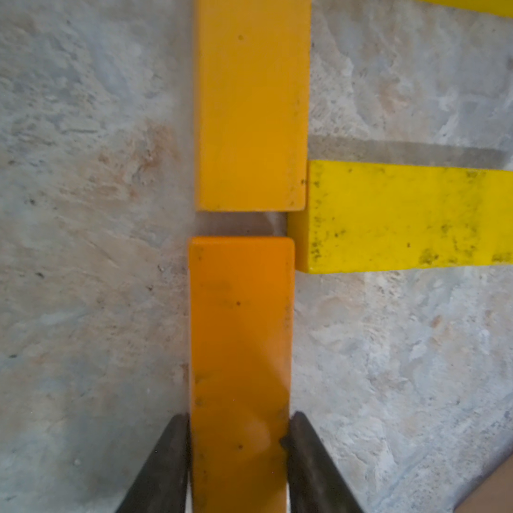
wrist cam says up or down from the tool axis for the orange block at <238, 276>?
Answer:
up
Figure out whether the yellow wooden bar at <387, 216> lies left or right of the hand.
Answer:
right
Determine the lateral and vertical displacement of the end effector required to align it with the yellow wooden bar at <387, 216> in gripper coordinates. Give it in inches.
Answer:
right 1.7, then up 2.1
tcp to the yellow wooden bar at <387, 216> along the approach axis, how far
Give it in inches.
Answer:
0.9
